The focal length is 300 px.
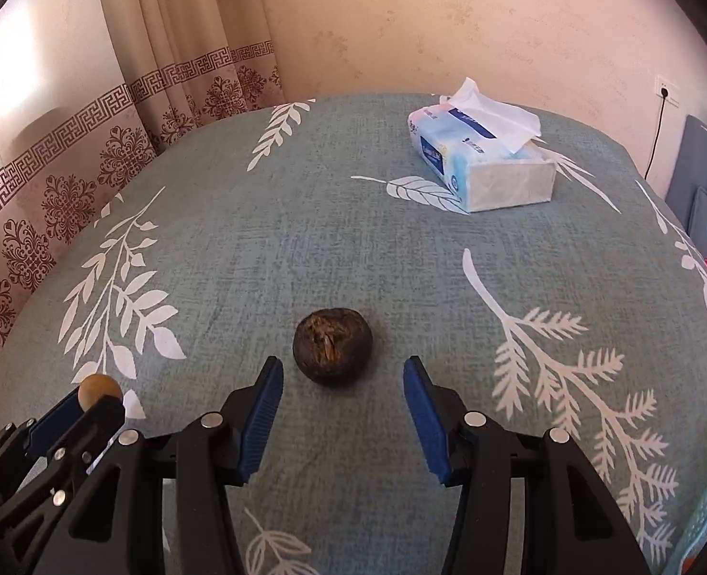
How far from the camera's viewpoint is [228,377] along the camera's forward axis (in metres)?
0.15

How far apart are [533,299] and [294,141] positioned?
11.92 inches

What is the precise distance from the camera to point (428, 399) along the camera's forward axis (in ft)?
0.29

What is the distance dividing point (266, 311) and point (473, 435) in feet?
0.46

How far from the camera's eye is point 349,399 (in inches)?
5.35

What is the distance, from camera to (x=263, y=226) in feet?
0.74

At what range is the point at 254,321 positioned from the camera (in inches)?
6.77

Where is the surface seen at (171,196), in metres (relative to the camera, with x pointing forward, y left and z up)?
(0.295, 0.219, 0.111)

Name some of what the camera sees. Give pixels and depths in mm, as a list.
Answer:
- tissue pack (483,160): 177 mm
- leaf-print tablecloth (344,263): 191 mm

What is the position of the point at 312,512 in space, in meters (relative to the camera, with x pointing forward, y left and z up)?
(0.102, 0.017, -0.100)

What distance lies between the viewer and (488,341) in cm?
14.4

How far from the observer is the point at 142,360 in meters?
0.16

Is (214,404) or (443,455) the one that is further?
(214,404)

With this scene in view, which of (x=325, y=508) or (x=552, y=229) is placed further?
(x=552, y=229)

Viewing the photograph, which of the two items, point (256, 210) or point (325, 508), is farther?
point (256, 210)

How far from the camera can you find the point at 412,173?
251 millimetres

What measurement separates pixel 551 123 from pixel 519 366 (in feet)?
1.19
